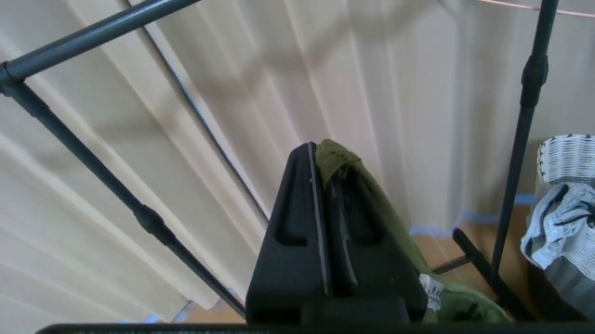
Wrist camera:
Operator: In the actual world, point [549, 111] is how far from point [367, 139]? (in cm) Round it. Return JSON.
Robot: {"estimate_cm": 55}
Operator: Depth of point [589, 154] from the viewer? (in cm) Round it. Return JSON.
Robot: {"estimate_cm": 79}
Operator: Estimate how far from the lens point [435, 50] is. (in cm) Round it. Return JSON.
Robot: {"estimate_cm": 70}
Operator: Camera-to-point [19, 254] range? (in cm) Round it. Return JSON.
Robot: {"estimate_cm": 92}
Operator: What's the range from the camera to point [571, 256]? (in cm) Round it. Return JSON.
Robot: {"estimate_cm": 67}
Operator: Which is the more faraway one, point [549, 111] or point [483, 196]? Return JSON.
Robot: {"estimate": "point [483, 196]"}
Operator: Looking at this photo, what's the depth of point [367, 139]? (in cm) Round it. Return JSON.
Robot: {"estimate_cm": 81}
